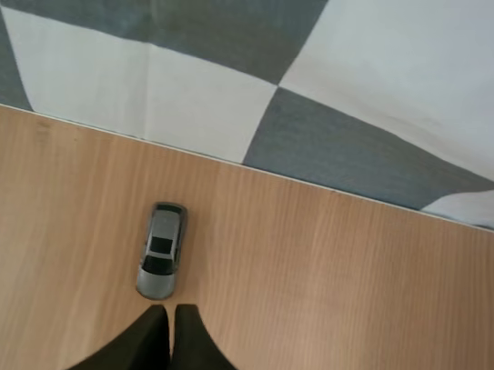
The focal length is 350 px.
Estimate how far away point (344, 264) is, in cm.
27.4
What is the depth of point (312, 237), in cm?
27.3
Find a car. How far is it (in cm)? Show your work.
Pixel: (166, 225)
Edge pixels: (152, 299), (171, 203)
Size in the image = √((171 - 152)² + (299 - 203)²) = 98 px
Actual size ≈ 6.6 cm
Depth = focal length · actual size / size in the image = 350 · 6.6 / 98 = 23.6 cm
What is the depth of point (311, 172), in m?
0.267
